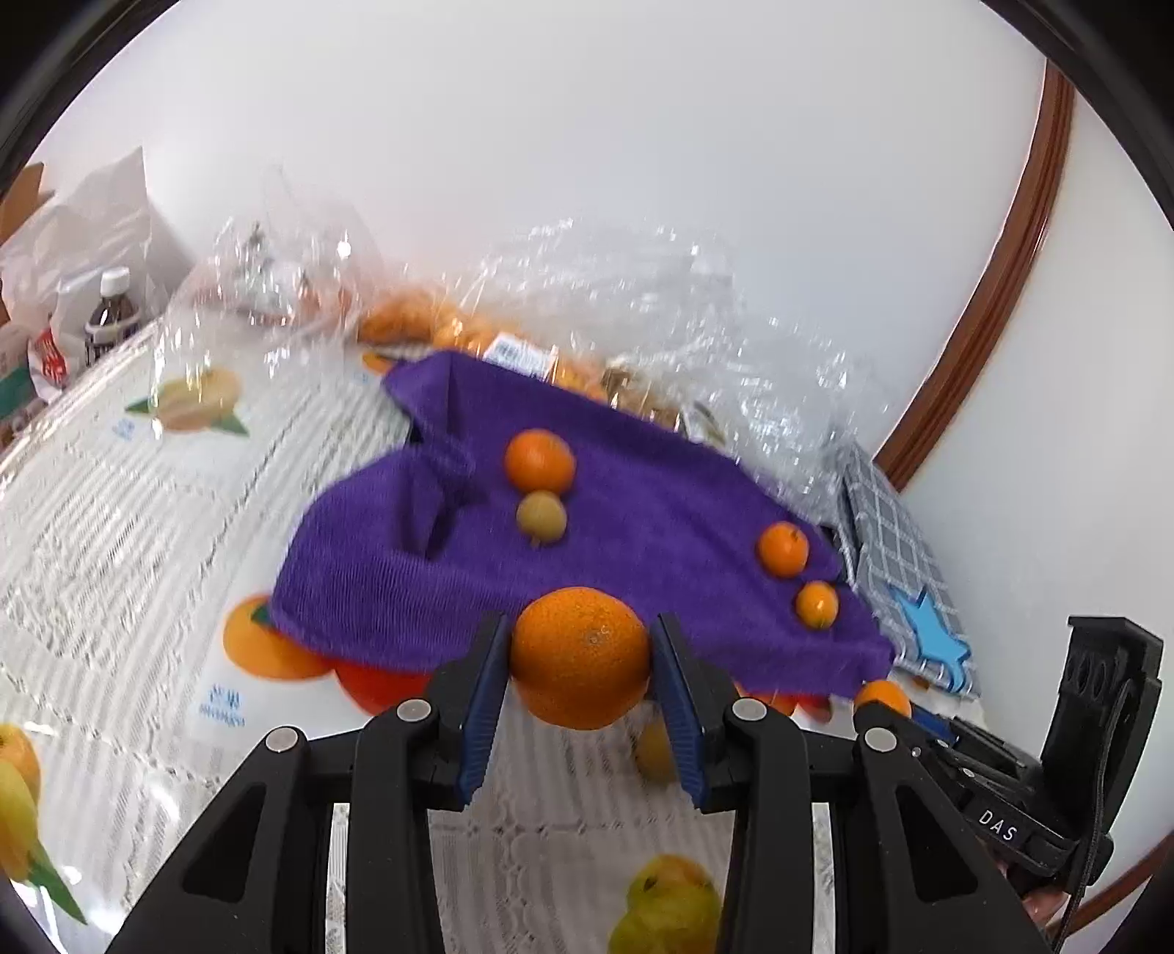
Operator: Pulled directly away from the camera, would the orange at (580,660) lead the way ahead of the small yellowish fruit at (540,511)?
1. no
2. yes
Robot: 1
Operator: To bring the camera into contact with one of the orange at (580,660) or the small yellowish fruit at (540,511), which needs less travel?
1. the orange
2. the small yellowish fruit
Robot: 1
